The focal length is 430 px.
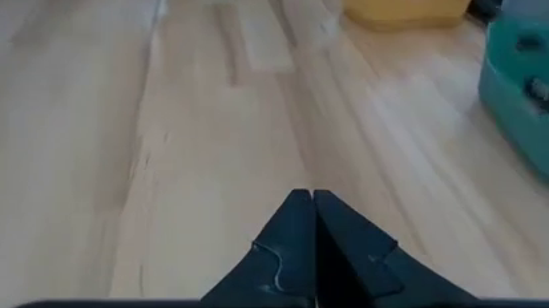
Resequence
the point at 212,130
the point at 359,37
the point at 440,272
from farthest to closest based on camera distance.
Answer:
the point at 359,37, the point at 212,130, the point at 440,272

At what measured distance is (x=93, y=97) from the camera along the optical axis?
0.340 metres

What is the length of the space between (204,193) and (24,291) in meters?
0.104

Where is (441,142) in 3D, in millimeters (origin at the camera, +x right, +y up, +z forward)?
(122, 9, 319)

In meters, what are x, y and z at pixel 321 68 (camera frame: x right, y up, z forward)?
(0.043, 0.080, 0.402)

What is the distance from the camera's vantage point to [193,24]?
1.547 feet

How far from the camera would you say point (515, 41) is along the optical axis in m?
0.342

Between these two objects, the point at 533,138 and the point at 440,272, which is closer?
the point at 440,272

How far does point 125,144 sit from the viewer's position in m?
0.296

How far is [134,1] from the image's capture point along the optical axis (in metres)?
0.520

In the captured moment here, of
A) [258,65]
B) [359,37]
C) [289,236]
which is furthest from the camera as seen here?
[359,37]

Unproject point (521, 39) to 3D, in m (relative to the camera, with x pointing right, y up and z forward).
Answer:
(0.196, 0.091, 0.341)

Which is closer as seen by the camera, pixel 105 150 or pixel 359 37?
pixel 105 150

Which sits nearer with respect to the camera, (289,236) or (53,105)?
(289,236)

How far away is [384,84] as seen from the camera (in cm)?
38.5

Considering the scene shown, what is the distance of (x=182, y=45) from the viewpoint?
0.426 metres

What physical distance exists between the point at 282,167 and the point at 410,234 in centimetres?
8.8

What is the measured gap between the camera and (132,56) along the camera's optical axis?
0.401 m

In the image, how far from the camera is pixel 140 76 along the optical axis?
372mm

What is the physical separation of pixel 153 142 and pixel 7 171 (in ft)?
0.301

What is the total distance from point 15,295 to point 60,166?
9.4 cm

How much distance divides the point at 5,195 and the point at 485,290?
26.8cm

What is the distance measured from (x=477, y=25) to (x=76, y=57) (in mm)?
447
